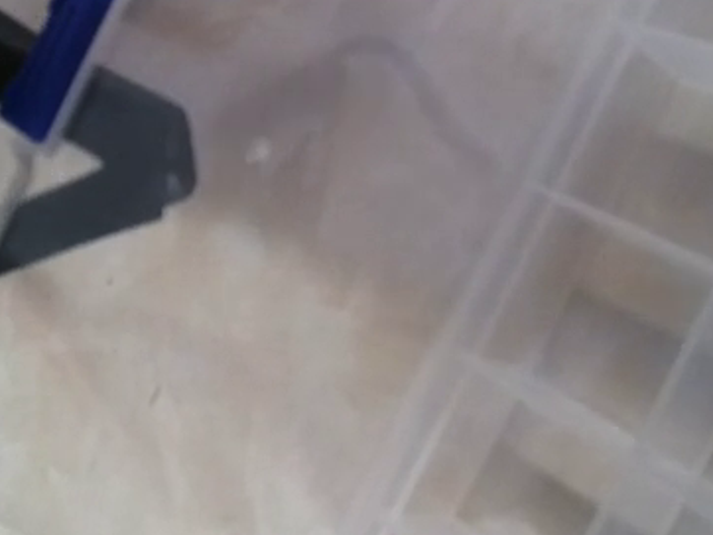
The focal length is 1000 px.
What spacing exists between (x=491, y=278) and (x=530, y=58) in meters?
0.04

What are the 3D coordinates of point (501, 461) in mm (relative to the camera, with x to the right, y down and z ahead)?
(22, 29, 149)

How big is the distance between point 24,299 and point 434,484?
0.15 metres

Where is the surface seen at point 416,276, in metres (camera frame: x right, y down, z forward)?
(0.010, 0.002, 0.170)

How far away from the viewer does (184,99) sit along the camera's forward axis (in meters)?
0.23

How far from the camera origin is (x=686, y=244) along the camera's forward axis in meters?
0.14

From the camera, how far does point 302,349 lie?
0.605ft

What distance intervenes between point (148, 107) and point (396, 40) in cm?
5.8

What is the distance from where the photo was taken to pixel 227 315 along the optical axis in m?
0.20

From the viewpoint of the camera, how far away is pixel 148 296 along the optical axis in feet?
0.73

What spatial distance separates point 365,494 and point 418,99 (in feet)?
0.23

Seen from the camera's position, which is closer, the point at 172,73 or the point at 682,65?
the point at 682,65

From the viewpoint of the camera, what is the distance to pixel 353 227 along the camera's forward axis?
0.601ft

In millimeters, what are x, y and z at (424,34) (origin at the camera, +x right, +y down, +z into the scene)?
(13, -43, 183)

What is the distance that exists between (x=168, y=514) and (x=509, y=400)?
8.3cm

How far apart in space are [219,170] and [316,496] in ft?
0.26

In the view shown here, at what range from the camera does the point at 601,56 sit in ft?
0.51

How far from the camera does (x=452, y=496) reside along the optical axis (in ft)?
0.50

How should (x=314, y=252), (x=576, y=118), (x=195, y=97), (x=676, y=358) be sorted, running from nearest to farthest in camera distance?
1. (x=676, y=358)
2. (x=576, y=118)
3. (x=314, y=252)
4. (x=195, y=97)

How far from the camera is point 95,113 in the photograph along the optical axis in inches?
6.00

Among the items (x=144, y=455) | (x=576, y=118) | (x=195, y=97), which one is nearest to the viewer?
(x=576, y=118)

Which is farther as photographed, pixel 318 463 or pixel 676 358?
pixel 318 463

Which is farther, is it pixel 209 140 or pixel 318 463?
pixel 209 140
